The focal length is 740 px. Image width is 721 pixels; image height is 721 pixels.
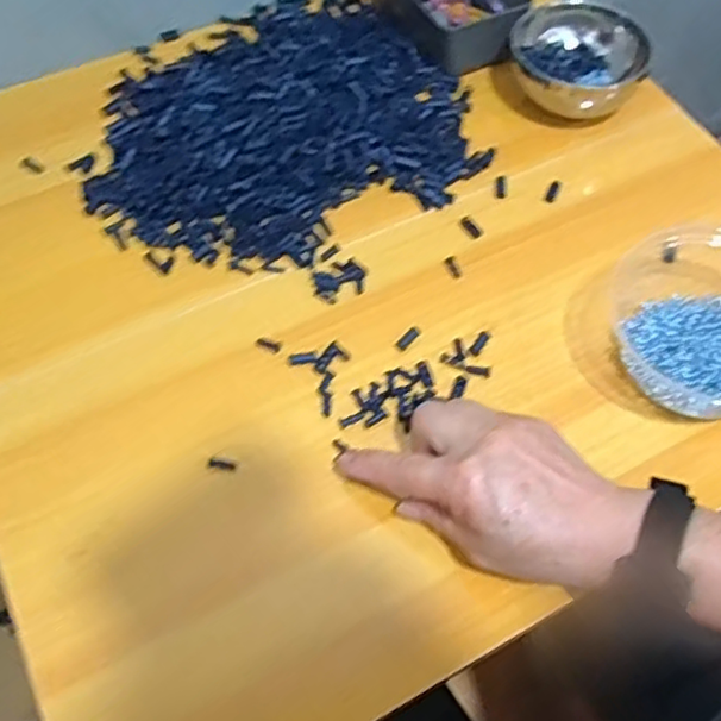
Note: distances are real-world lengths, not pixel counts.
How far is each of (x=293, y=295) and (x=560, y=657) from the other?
299mm

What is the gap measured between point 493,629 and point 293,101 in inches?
16.90

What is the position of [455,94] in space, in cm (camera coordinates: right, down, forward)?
(8.2, -22.5, 63.3)

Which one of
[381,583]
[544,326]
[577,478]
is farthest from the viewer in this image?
[544,326]

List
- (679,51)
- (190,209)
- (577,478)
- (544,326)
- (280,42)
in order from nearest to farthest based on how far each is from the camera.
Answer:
1. (577,478)
2. (544,326)
3. (190,209)
4. (280,42)
5. (679,51)

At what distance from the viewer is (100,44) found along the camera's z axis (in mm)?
684

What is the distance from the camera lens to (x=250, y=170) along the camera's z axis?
571 millimetres

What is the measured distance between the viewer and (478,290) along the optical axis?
0.519m

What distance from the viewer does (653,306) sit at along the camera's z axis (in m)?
0.490

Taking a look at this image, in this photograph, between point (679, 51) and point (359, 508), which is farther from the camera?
point (679, 51)

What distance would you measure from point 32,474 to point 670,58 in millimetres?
953

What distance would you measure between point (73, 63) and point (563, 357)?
0.499 metres

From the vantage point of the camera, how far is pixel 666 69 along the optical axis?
100.4 centimetres

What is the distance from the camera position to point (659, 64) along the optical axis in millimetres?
998

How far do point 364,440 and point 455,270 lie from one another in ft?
0.487

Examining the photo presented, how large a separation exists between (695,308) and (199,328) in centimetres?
33.8

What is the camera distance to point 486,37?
62.2 cm

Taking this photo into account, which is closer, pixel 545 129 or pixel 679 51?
pixel 545 129

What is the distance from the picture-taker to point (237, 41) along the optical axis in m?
0.680

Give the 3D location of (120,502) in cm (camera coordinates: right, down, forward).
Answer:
(-13.9, 8.4, 44.6)

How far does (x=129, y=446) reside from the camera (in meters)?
0.470

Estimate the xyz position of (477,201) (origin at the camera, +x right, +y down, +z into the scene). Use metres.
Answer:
(0.091, -0.121, 0.565)

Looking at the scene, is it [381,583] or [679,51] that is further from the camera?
[679,51]
